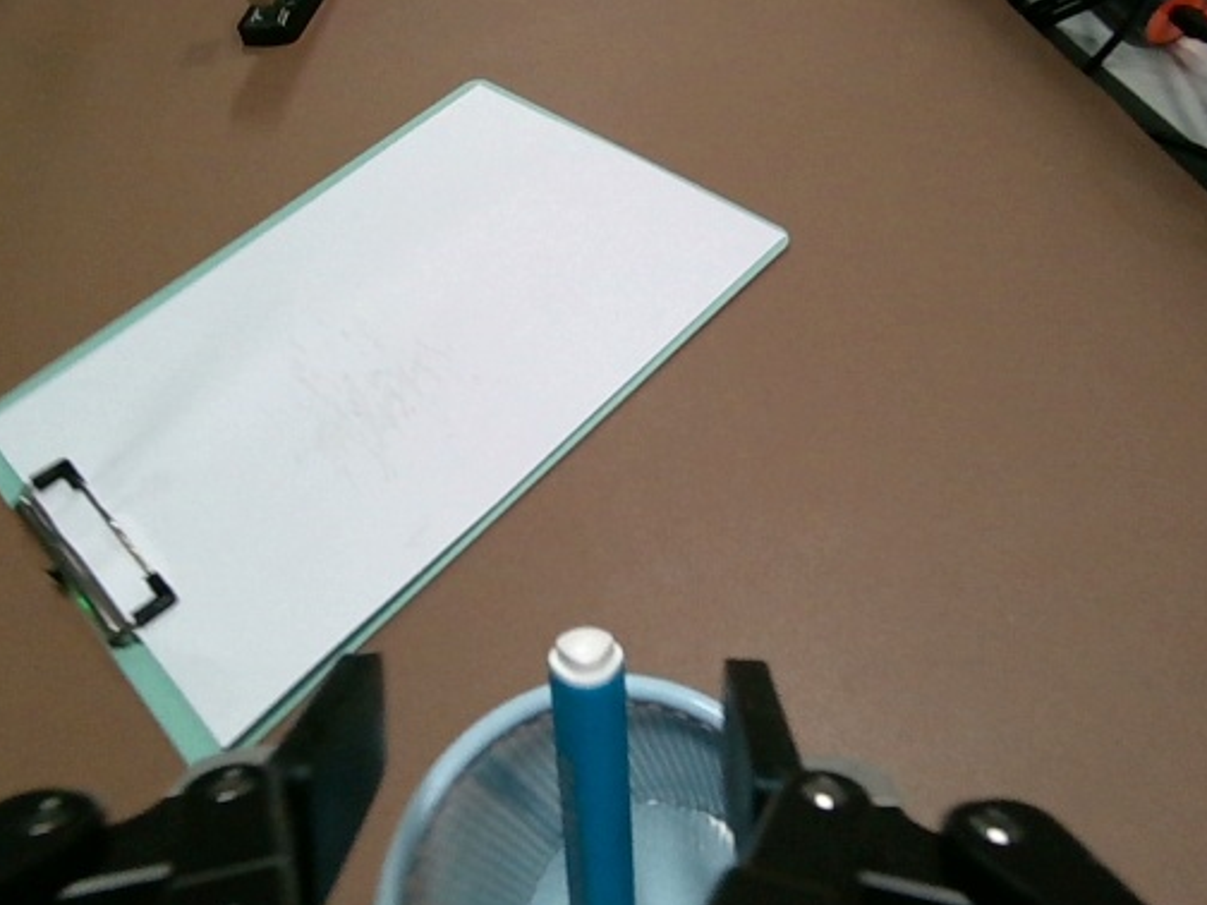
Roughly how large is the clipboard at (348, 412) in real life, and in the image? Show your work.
Physical size ≈ 30.8 cm
Opposite edges: (82, 602), (679, 178)
Size in the image = √((679 − 82)² + (602 − 178)²) = 732 px
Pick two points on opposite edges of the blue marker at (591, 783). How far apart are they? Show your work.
Physical size ≈ 1.4 cm
Opposite edges: (561, 785), (628, 781)
Size in the image = √((628 − 561)² + (785 − 781)²) = 67 px
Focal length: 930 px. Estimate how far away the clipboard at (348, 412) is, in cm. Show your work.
Depth = focal length × physical size ÷ size in the image = 930 × 30.8 ÷ 732 = 39.1 cm
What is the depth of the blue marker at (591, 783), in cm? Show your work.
Depth = focal length × physical size ÷ size in the image = 930 × 1.4 ÷ 67 = 19.4 cm
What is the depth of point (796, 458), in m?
0.343
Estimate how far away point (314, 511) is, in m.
0.352
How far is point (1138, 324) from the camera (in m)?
0.361
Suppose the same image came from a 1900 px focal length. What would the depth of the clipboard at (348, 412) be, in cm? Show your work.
Depth = focal length × physical size ÷ size in the image = 1900 × 30.8 ÷ 732 = 79.9 cm
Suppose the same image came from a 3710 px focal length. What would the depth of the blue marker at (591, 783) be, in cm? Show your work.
Depth = focal length × physical size ÷ size in the image = 3710 × 1.4 ÷ 67 = 77.5 cm
